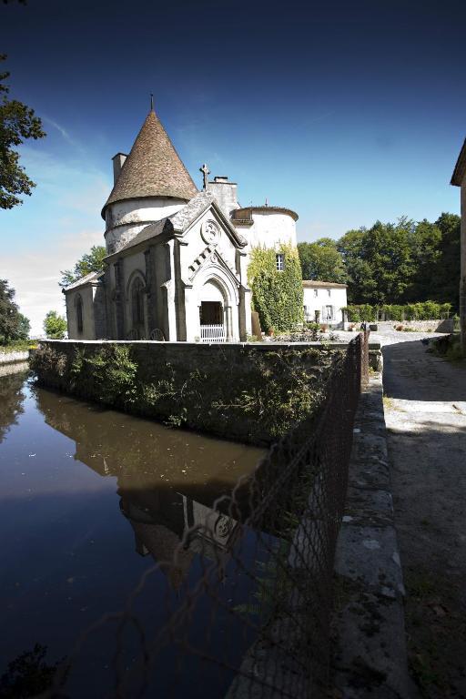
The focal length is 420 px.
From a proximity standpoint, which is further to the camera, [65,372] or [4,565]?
[65,372]

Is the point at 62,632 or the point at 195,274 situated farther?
the point at 195,274

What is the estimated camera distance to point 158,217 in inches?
998

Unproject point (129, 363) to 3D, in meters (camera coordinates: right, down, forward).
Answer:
(-3.68, 0.50, 15.02)

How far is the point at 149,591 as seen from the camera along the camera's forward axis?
18.9 feet

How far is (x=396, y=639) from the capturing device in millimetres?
2139

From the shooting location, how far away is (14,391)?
2436cm

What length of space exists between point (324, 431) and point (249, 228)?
28.4m

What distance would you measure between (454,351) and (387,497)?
52.1ft

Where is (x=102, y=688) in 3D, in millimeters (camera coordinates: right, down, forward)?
(-1344, 3488, 4336)

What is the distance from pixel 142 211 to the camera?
83.9 feet

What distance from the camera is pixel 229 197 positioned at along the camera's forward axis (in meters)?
30.5

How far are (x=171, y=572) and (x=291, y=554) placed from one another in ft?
5.09

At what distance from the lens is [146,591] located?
579 cm

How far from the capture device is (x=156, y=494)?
9180 millimetres

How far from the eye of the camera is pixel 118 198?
84.7 feet

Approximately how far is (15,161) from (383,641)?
55.6 ft

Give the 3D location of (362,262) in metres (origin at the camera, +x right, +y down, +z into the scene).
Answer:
(17.29, -11.59, 56.19)

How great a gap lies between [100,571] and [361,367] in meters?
5.83

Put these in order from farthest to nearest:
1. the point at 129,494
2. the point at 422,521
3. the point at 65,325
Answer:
the point at 65,325
the point at 129,494
the point at 422,521

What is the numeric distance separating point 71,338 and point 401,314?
3063cm

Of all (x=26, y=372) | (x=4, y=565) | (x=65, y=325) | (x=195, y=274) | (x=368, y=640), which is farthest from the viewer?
(x=65, y=325)

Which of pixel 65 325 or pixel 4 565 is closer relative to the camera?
pixel 4 565
